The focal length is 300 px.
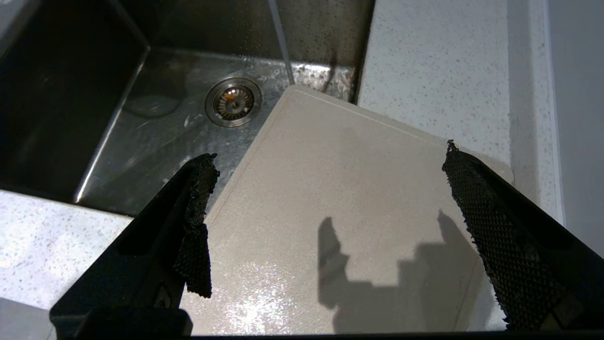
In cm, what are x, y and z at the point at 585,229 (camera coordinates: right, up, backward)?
(18.8, -3.8, -20.1)

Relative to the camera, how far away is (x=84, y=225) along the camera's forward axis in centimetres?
31.8

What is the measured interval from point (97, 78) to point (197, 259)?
2.109 ft

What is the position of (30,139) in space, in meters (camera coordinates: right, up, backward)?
(-0.436, 0.052, -0.489)

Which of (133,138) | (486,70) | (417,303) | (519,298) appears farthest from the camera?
(133,138)

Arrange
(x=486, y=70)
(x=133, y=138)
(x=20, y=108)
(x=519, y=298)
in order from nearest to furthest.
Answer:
(x=519, y=298) → (x=486, y=70) → (x=20, y=108) → (x=133, y=138)

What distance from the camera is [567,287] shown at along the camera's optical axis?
6.1 cm

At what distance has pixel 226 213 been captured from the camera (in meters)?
0.30

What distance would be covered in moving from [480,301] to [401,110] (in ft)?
0.63

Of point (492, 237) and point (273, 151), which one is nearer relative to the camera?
point (492, 237)

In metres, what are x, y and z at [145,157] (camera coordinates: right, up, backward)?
(-0.294, 0.026, -0.572)

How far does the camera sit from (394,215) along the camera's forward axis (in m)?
0.29

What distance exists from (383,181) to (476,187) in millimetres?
204

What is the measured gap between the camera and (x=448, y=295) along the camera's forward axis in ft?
0.85

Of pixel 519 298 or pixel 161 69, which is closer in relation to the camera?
pixel 519 298

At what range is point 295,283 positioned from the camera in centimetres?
27.4

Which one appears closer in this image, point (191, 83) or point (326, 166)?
point (326, 166)

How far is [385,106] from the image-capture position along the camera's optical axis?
12.88 inches

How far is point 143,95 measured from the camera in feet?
2.06

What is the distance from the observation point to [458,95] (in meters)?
0.32

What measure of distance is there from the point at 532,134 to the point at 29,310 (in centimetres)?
48.7

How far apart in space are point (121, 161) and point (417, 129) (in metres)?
0.53

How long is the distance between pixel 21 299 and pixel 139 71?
50.2cm
